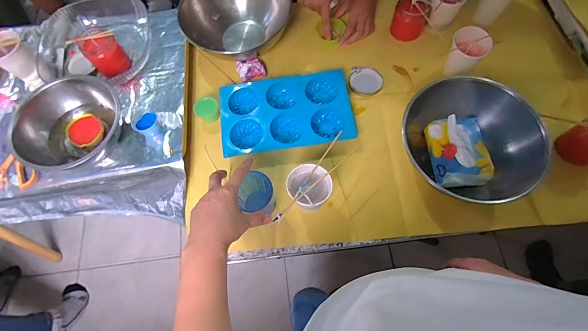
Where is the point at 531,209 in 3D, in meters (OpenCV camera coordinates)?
(0.427, 0.079, 0.589)

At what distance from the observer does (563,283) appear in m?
1.101

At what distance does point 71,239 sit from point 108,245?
0.495ft

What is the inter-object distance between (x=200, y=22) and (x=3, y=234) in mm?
994

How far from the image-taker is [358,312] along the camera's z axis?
0.311 metres

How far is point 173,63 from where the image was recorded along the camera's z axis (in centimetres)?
70.1

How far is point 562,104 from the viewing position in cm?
64.9

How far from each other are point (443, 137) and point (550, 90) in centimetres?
27.4

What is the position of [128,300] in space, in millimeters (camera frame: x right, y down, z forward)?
(-630, 512, 1244)

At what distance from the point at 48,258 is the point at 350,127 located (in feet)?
4.195

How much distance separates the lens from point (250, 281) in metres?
1.208

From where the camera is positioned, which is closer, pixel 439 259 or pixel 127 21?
pixel 127 21

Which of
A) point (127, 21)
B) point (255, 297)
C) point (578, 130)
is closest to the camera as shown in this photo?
point (578, 130)

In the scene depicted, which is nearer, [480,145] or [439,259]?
[480,145]

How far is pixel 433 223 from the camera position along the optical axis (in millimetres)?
586

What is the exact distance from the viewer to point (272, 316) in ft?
3.870

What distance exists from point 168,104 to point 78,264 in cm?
97.4

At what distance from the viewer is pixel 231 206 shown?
45.2cm

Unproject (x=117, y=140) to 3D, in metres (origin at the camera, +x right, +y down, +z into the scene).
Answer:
(-0.334, -0.047, 0.618)

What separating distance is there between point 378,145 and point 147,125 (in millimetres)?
446

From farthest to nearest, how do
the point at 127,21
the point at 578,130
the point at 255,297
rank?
the point at 255,297 → the point at 127,21 → the point at 578,130

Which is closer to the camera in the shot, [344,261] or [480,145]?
[480,145]

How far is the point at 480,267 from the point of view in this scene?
53.0 cm
